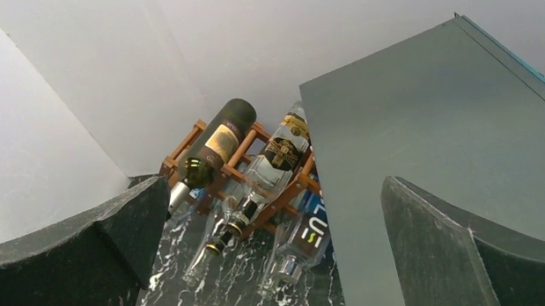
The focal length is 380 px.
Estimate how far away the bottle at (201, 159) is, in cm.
75.0
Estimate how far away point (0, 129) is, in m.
0.88
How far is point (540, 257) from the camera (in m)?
0.07
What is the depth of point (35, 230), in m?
0.93
